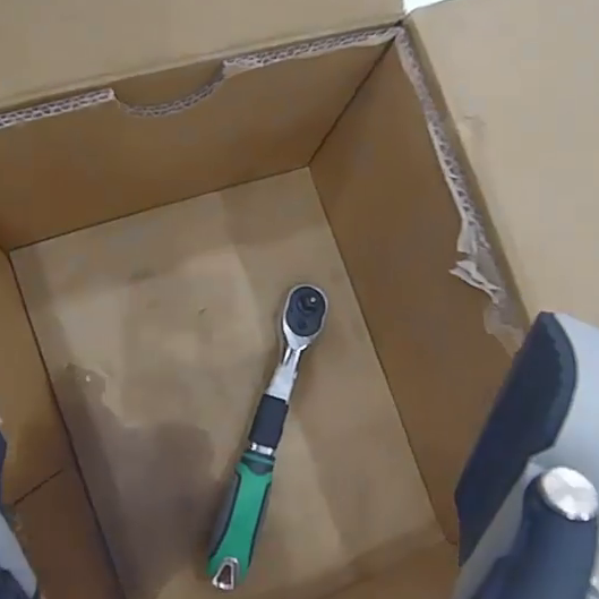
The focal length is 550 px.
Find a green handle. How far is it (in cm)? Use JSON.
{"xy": [242, 513], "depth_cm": 34.2}
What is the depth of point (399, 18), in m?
0.255
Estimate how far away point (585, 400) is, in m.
0.080
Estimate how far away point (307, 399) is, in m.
0.379
